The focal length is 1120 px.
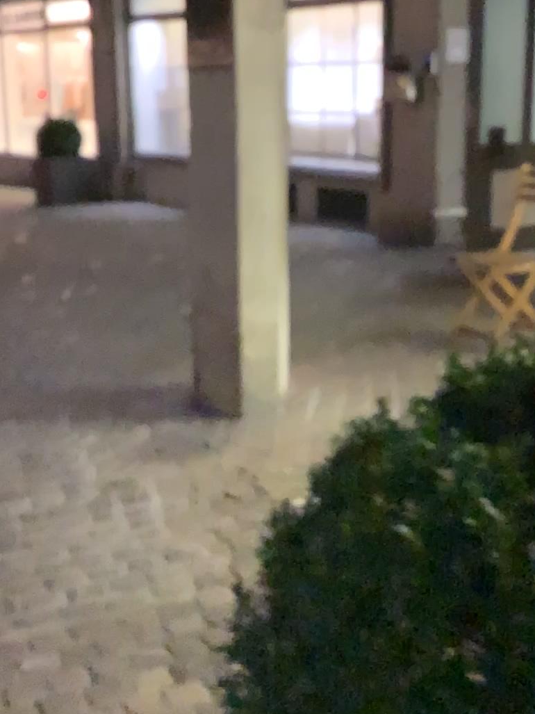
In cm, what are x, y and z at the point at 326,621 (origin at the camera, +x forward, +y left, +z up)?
(114, -6, -26)

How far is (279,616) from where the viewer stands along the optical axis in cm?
124

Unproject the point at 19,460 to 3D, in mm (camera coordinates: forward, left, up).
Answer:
(3981, 864, -357)

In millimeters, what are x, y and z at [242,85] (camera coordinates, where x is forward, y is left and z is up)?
(4155, 91, 1015)

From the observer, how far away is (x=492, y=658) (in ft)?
3.15

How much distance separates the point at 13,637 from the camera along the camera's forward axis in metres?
2.74

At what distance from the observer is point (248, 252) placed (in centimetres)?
428

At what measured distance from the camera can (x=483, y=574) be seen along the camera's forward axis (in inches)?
40.4

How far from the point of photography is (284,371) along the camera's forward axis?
470 cm

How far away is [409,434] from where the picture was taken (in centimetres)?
121

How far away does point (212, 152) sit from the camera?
14.0 ft

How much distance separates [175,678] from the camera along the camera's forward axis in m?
2.51
